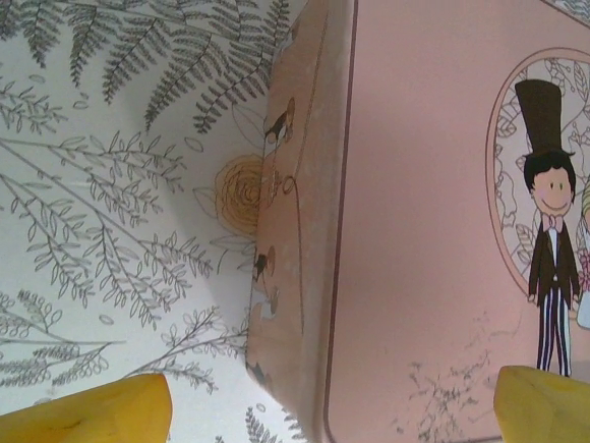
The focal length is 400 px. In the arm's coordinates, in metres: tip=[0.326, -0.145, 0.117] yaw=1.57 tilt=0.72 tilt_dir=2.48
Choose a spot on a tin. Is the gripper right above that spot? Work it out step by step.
Tin: at (423, 255)
Going straight down, the gripper lands at: (228, 339)
Gap right in the picture: about 0.042 m
Gap up in the picture: about 0.033 m
Picture right, in the arm's axes = (cos(yaw), sin(yaw)) = (cos(1.57), sin(1.57)) = (0.001, 1.000)
Picture up, in the arm's axes = (-sin(yaw), cos(yaw)) = (-1.000, 0.001)
Move = gap right * picture right + gap up * picture up = 0.042 * (0.001, 1.000) + 0.033 * (-1.000, 0.001) = (-0.033, 0.042) m
New position = tip + move = (0.326, -0.145) + (-0.033, 0.042) = (0.293, -0.103) m
Distance to move = sqrt((-0.033)^2 + 0.042^2) = 0.053 m
Lined up (within 0.02 m)? 0.053 >= 0.02, so no
